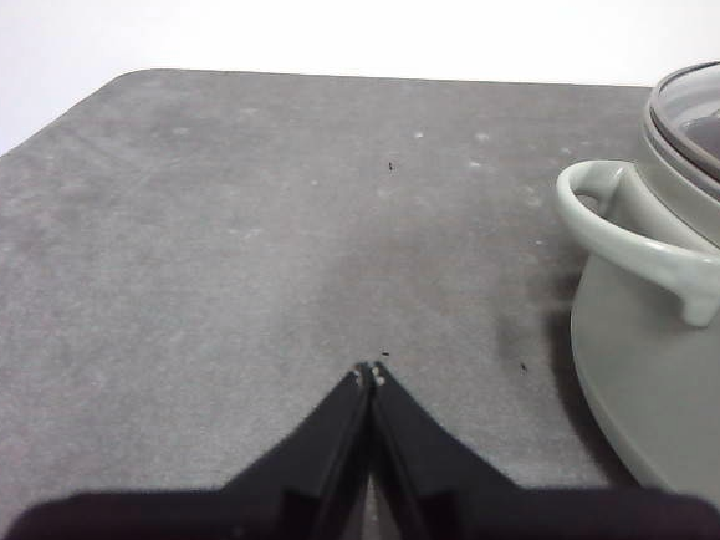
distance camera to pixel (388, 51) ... 72 cm.
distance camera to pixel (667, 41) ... 70 cm.
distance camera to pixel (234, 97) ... 65 cm.
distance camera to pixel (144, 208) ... 43 cm.
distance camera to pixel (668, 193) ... 19 cm.
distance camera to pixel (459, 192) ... 47 cm.
